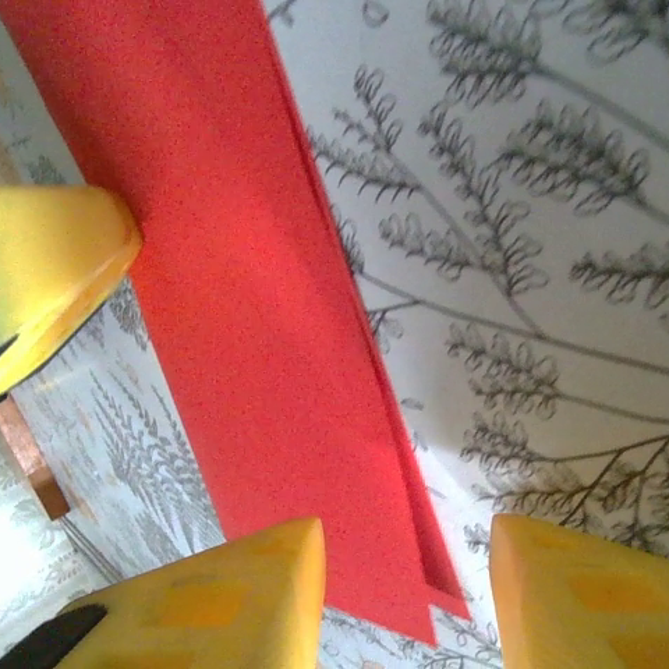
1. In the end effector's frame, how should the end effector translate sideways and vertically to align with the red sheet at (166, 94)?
left 1.9 in, up 2.7 in
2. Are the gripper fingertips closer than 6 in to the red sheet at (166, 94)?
yes
